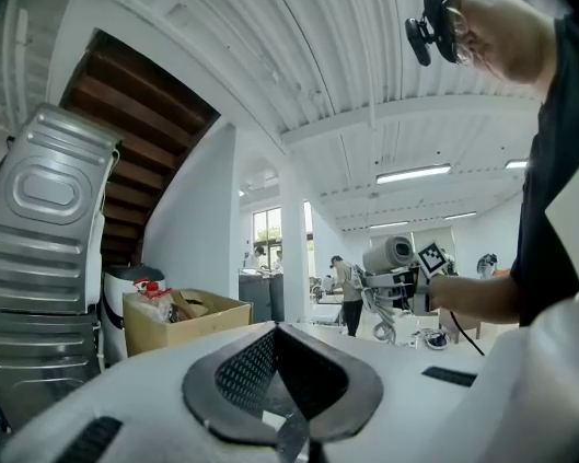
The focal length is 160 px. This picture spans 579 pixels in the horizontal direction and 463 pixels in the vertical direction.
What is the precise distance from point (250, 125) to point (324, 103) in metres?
0.80

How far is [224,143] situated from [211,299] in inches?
54.04

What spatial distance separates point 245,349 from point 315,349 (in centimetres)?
3.6

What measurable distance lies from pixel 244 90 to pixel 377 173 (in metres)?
2.42

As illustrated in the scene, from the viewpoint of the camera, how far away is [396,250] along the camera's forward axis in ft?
1.06

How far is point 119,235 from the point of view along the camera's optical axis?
1.43 metres

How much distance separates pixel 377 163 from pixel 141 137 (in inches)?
122.51

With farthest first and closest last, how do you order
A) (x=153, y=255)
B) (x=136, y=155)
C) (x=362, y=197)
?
(x=362, y=197), (x=153, y=255), (x=136, y=155)

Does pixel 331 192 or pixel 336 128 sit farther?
pixel 331 192

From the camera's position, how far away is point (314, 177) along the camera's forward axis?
2924mm

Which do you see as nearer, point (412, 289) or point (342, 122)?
point (412, 289)

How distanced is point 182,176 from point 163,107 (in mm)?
800

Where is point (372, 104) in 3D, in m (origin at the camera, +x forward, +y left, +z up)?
(1.220, -0.763, 1.141)

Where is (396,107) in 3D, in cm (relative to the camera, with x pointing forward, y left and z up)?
(132.5, -110.7, 126.0)

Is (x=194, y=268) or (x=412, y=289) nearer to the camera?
(x=412, y=289)

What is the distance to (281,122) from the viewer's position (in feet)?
5.54

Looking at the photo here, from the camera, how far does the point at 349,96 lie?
54.60 inches

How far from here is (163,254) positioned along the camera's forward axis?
4.973ft

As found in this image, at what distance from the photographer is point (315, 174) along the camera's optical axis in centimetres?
281.6

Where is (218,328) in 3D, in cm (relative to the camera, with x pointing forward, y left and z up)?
(65.2, 32.7, -45.6)

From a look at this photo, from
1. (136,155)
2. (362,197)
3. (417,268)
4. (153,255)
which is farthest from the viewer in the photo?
(362,197)

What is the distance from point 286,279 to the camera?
1805mm

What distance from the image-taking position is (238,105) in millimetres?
1164
